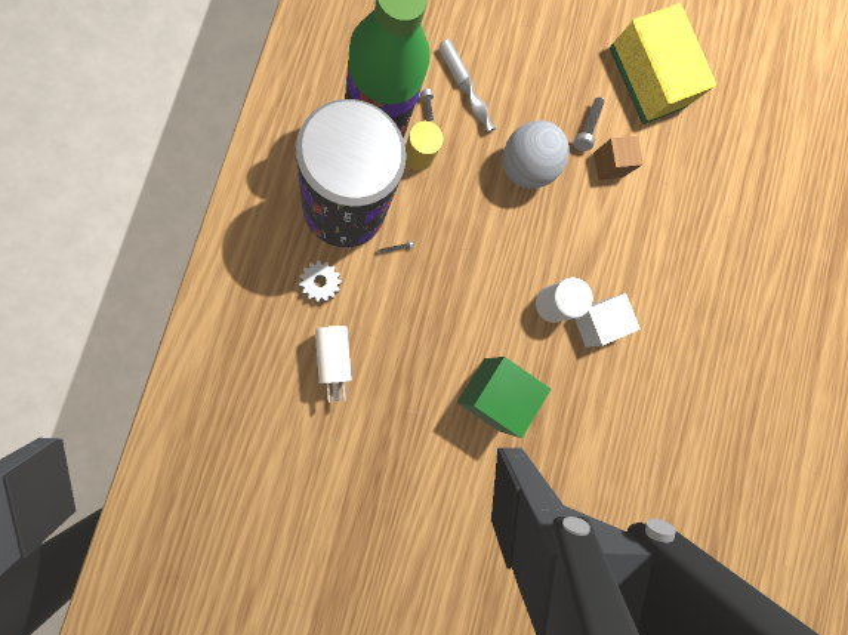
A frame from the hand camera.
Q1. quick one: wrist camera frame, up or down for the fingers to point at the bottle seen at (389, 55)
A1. up

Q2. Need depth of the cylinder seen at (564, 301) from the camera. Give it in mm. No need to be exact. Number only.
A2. 397

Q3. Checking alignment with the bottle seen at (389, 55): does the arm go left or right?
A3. right

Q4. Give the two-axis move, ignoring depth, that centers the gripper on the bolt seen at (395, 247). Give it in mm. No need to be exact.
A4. 32 right, 39 up

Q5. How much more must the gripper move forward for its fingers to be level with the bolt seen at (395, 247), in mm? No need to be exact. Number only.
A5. 317

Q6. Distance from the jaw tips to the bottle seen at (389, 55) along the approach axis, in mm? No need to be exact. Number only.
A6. 229

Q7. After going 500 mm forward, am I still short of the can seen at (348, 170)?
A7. No.

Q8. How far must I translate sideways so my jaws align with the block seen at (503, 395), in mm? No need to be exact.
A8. 120 right

